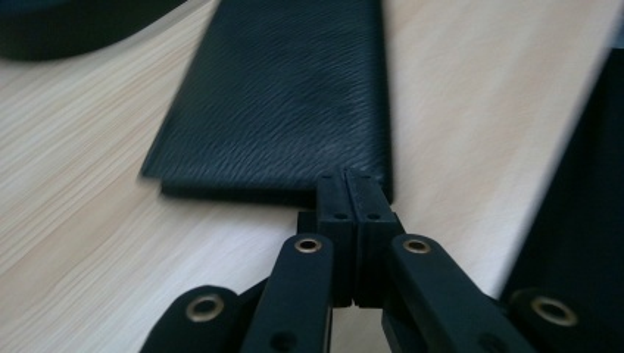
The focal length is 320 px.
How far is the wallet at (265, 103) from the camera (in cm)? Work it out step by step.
Physical size ≈ 9.5 cm
Edge pixels: (172, 103), (387, 103)
Size in the image = 387 − 172 = 215 px
Distance from the camera = focal length × physical size ÷ size in the image = 320 × 9.5 ÷ 215 = 14.1 cm
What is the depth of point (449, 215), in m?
0.119
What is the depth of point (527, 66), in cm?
15.4
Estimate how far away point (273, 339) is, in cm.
4.8
